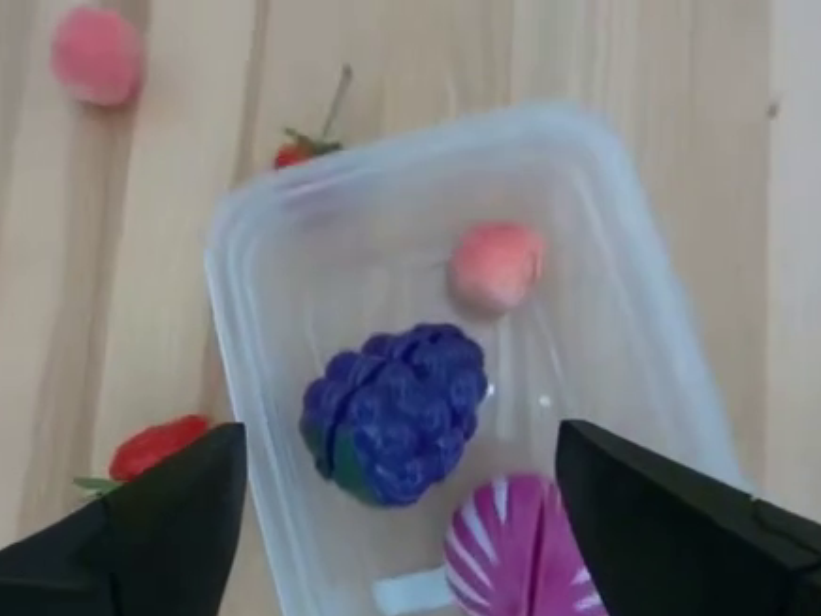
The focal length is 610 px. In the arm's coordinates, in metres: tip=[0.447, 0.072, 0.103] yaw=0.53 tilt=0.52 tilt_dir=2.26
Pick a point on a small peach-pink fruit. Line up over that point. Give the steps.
Small peach-pink fruit: at (494, 266)
Spot straight below the gripper: (399, 443)
Error right in the picture ≈ 0.031 m
Error up in the picture ≈ 0.055 m
Picture right, in the arm's axes = (cos(yaw), sin(yaw)) = (cos(0.53), sin(0.53)) = (0.863, 0.506)
Picture up, in the arm's axes = (-sin(yaw), cos(yaw)) = (-0.506, 0.863)
Move = error right · picture right + error up · picture up = 0.031 · (0.863, 0.506) + 0.055 · (-0.506, 0.863) = (-0.001, 0.063) m
Goal = tip + move = (0.447, 0.072) + (-0.001, 0.063) = (0.446, 0.135) m
Distance to move = √((-0.001)² + 0.063²) = 0.063 m
Already lined up (within 0.02 m)? 0.063 ≥ 0.02, so no
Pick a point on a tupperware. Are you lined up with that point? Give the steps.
Tupperware: at (565, 358)
Spot straight below the gripper: (399, 443)
Error right in the picture ≈ 0.059 m
Error up in the picture ≈ 0.029 m
Picture right, in the arm's axes = (cos(yaw), sin(yaw)) = (cos(0.53), sin(0.53)) = (0.863, 0.506)
Picture up, in the arm's axes = (-sin(yaw), cos(yaw)) = (-0.506, 0.863)
Move = error right · picture right + error up · picture up = 0.059 · (0.863, 0.506) + 0.029 · (-0.506, 0.863) = (0.036, 0.055) m
Goal = tip + move = (0.447, 0.072) + (0.036, 0.055) = (0.483, 0.127) m
Distance to move = √(0.036² + 0.055²) = 0.066 m
Lined up (within 0.02 m)? 0.066 ≥ 0.02, so no
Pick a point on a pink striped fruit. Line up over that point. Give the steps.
Pink striped fruit: at (528, 567)
Spot straight below the gripper: (399, 443)
Error right in the picture ≈ 0.035 m
Error up in the picture ≈ -0.033 m
Picture right, in the arm's axes = (cos(yaw), sin(yaw)) = (cos(0.53), sin(0.53)) = (0.863, 0.506)
Picture up, in the arm's axes = (-sin(yaw), cos(yaw)) = (-0.506, 0.863)
Move = error right · picture right + error up · picture up = 0.035 · (0.863, 0.506) + (-0.033) · (-0.506, 0.863) = (0.047, -0.011) m
Goal = tip + move = (0.447, 0.072) + (0.047, -0.011) = (0.494, 0.061) m
Distance to move = √(0.047² + (-0.011)²) = 0.048 m
Already lined up (within 0.02 m)? 0.048 ≥ 0.02, so no
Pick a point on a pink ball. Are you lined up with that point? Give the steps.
Pink ball: at (96, 55)
Spot straight below the gripper: (399, 443)
Error right in the picture ≈ -0.105 m
Error up in the picture ≈ 0.136 m
Picture right, in the arm's axes = (cos(yaw), sin(yaw)) = (cos(0.53), sin(0.53)) = (0.863, 0.506)
Picture up, in the arm's axes = (-sin(yaw), cos(yaw)) = (-0.506, 0.863)
Move = error right · picture right + error up · picture up = -0.105 · (0.863, 0.506) + 0.136 · (-0.506, 0.863) = (-0.159, 0.064) m
Goal = tip + move = (0.447, 0.072) + (-0.159, 0.064) = (0.288, 0.136) m
Distance to move = √((-0.159)² + 0.064²) = 0.171 m
Lined up (within 0.02 m)? 0.171 ≥ 0.02, so no
